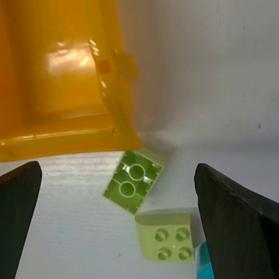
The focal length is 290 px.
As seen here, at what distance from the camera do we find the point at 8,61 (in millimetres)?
231

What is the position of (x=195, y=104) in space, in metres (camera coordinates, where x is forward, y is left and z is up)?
(0.222, -0.043, 0.027)

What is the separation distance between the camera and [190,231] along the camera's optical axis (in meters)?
0.230

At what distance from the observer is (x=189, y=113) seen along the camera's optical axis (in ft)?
0.735

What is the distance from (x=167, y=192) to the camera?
0.241m

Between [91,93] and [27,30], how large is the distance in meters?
0.076

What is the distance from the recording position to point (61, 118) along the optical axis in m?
0.245

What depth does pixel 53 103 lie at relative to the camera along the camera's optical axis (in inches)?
9.58

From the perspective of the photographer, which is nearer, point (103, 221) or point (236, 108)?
point (236, 108)

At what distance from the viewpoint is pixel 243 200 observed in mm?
96

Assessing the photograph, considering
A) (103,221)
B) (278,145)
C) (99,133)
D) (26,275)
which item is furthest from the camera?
(26,275)

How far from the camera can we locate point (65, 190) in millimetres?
261

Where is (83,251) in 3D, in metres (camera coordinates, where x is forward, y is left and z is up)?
(0.271, 0.053, -0.106)

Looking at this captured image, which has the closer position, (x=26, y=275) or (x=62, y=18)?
(x=62, y=18)

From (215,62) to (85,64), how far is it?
0.101 metres

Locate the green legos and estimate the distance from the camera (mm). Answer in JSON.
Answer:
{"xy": [133, 180], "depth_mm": 225}

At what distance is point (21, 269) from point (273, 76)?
0.294 metres

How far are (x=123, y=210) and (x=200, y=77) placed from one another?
0.129 meters
